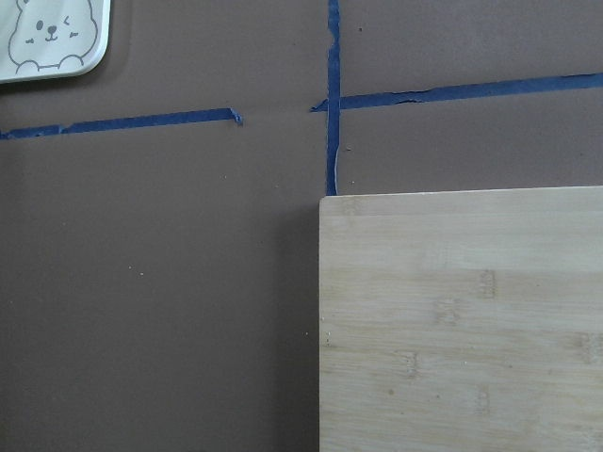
Give me the depth of the surface at (104, 361). I need it in cm. Answer in JSON.

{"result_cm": 38.7}

in the picture how much farther away the surface at (202, 166) is than the surface at (596, 119)
I need it in cm. Answer in JSON.

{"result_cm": 8.2}

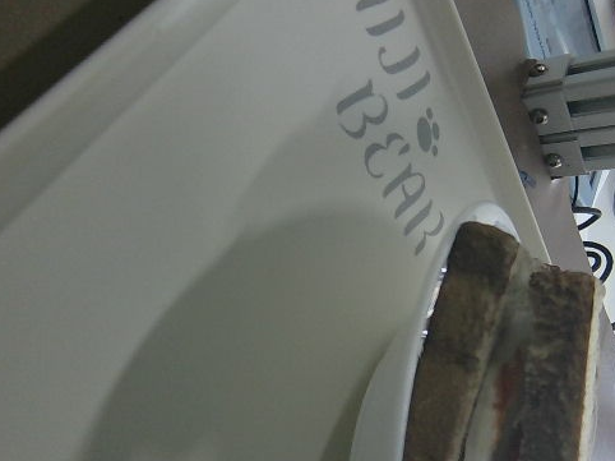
Give me the depth of the surface at (118, 239). I need it in cm. Answer in JSON.

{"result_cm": 14.5}

in the picture how much farther away the surface at (373, 456) is than the surface at (102, 119)
I need it in cm. Answer in JSON.

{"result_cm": 2.6}

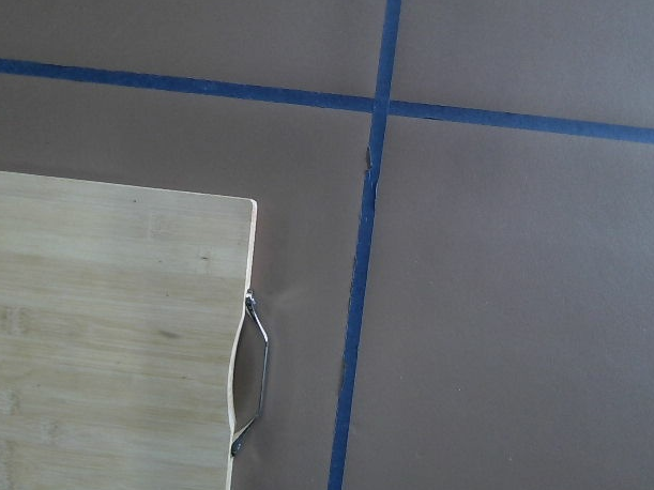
Give me the depth of the surface at (374, 82). I need it in cm. Answer in JSON.

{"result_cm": 34.0}

